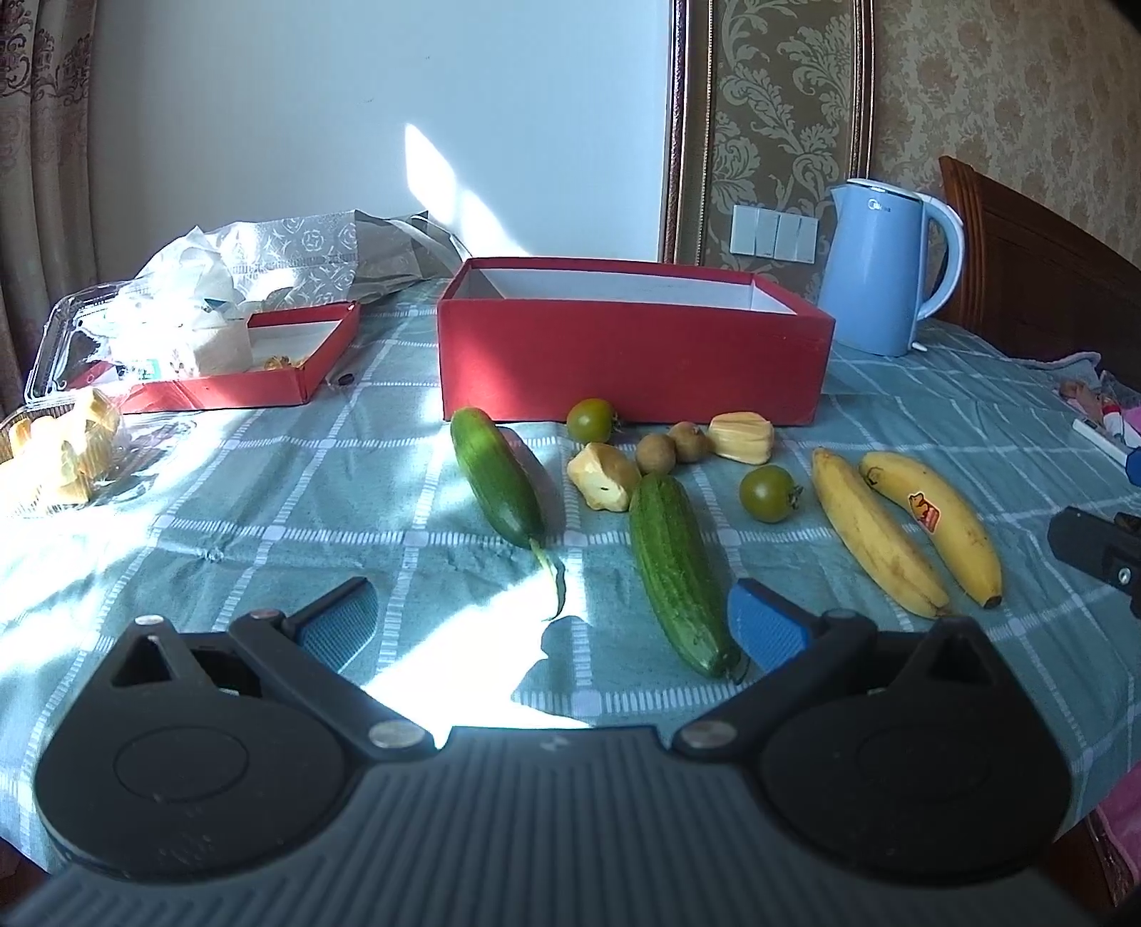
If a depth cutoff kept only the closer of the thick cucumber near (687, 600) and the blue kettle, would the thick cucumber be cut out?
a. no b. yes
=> a.
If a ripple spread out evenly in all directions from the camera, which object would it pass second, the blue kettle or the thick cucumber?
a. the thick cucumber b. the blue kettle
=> b.
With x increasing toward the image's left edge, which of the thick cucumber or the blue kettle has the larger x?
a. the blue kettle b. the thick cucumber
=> b.
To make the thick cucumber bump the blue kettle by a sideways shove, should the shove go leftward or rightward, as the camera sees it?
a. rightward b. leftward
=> a.
